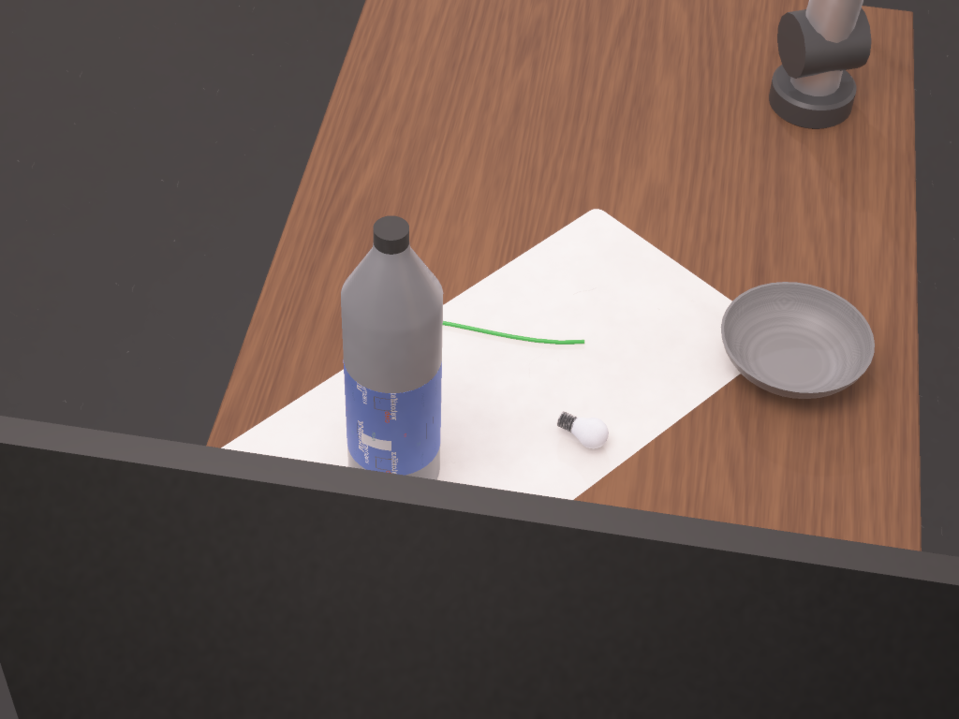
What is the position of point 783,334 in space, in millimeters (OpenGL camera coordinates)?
(314, 26, -1760)

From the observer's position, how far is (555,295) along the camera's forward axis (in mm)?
1796

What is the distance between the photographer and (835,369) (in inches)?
67.98

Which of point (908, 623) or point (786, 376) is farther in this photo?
point (786, 376)

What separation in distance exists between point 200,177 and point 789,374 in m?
1.396

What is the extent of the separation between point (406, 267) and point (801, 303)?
52.6 cm

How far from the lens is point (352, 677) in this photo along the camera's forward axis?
3.688ft

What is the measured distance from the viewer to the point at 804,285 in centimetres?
175.9

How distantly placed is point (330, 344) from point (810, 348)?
1.615 ft

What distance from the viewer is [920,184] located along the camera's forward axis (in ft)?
9.442

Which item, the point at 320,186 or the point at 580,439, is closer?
the point at 580,439

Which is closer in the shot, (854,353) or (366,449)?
(366,449)

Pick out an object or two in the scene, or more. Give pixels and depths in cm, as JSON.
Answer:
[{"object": "bottle", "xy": [392, 358], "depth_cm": 145.5}]

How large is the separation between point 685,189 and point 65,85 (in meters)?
1.470

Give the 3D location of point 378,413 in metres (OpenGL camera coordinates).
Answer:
(-0.089, -0.048, -1.510)

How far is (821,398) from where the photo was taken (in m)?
1.708

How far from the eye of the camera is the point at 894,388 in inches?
67.73

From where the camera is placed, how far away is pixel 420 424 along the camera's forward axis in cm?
153.2
